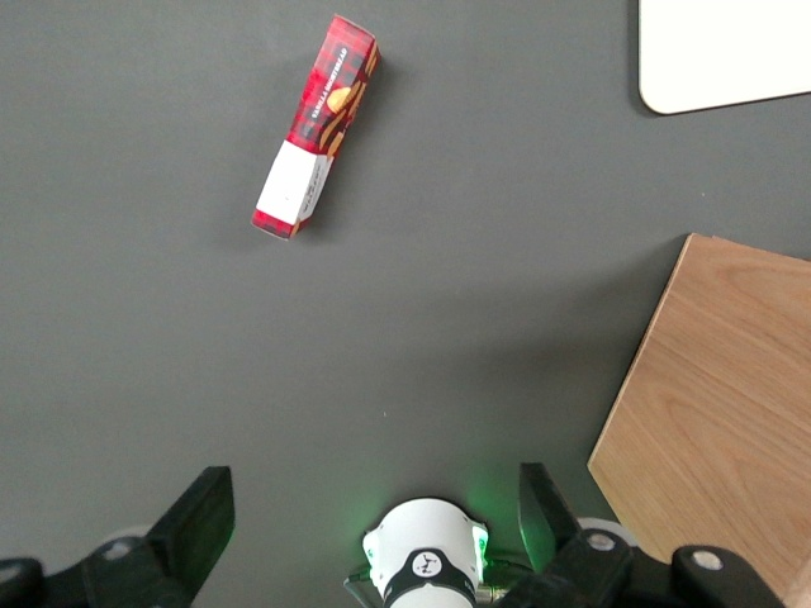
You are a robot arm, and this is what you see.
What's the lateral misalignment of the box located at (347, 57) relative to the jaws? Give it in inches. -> 1.7 to the left
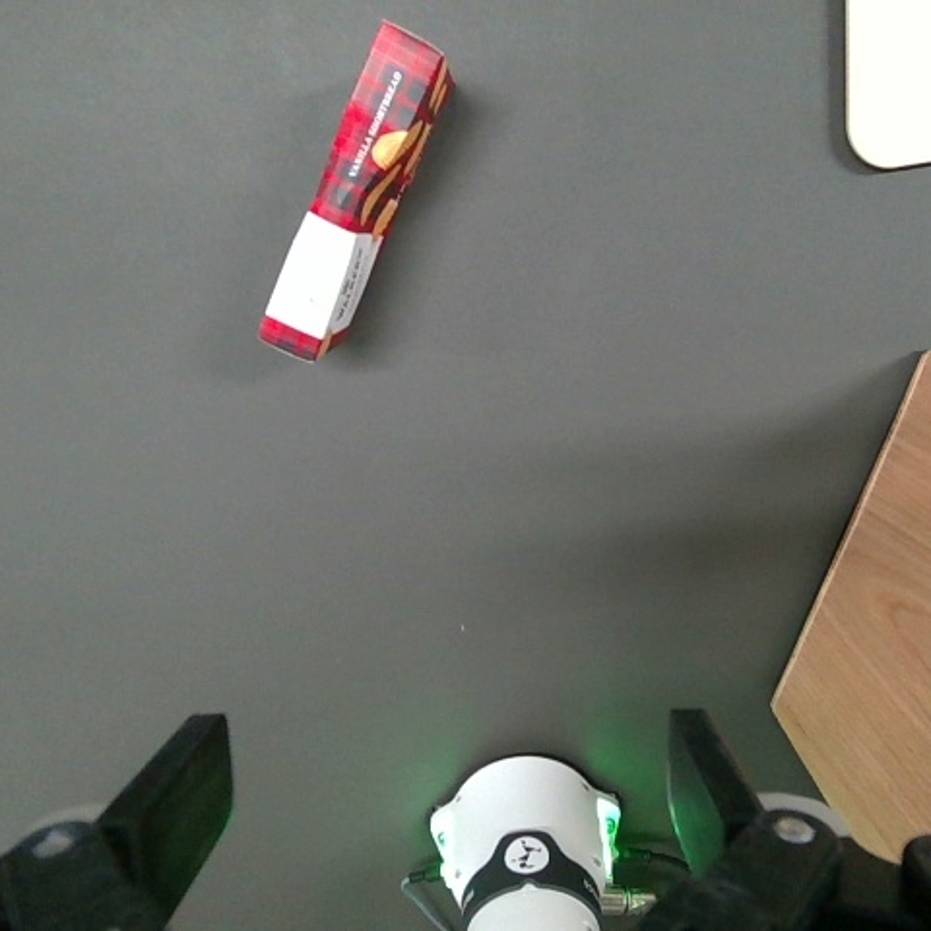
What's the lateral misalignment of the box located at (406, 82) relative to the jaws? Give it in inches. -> 1.7 to the left
